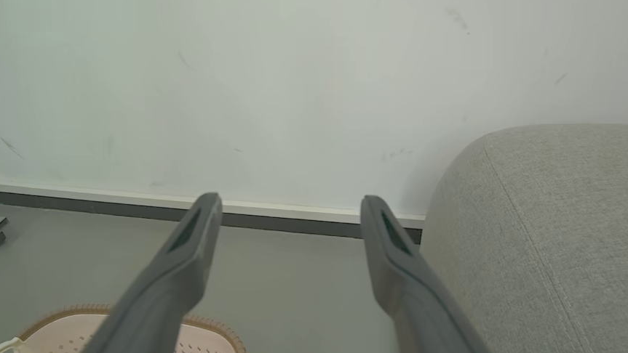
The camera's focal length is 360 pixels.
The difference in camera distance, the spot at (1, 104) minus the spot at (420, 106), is 11 centimeters.
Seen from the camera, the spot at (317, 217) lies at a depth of 72 centimeters.
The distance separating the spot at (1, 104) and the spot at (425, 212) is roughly 90 centimeters.
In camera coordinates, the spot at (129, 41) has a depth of 58 centimeters.
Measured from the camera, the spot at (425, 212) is 70 centimeters away.
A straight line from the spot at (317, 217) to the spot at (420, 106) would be 29 centimeters long.
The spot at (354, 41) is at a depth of 54 centimeters.
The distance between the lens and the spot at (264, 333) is 57 centimeters.
